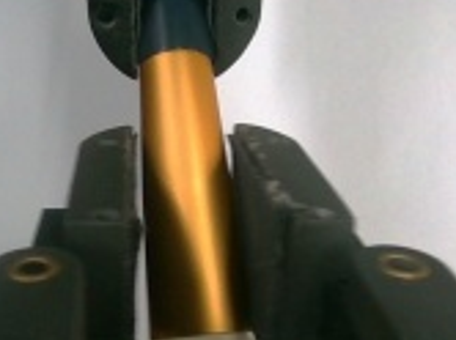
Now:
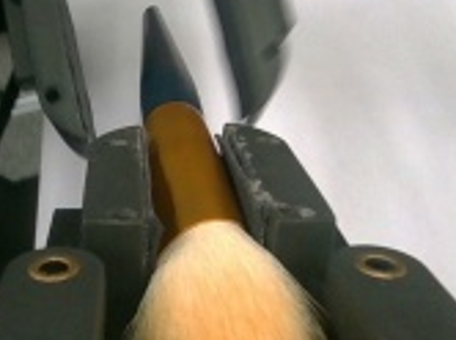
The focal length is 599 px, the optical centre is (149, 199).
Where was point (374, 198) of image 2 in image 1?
[394, 38]
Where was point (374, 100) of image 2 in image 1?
out of view
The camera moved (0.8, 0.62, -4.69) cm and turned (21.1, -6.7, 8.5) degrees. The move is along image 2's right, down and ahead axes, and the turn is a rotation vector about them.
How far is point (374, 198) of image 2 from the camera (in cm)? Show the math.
Match in image 1: (394, 38)
Lens distortion: small
Without the rotation = (394, 38) rotated by (-21.1, 6.7, -8.5) degrees = (457, 219)
Shift in x = 457 − 374 = 83 px
Pixels from centre = 457 − 149 = 308 px
Depth = (focal length × move right − pixels from centre × move ahead) / shift = (599 × 0.8 − 308 × (-4.69)) / 83 = (479.2 − (-1444.52)) / 83 = 1923.72 / 83 = 23.2 cm
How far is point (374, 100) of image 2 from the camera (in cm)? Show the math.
Match in image 1: out of view, so can't triangulate
Estimated depth ≈ 26.0 cm
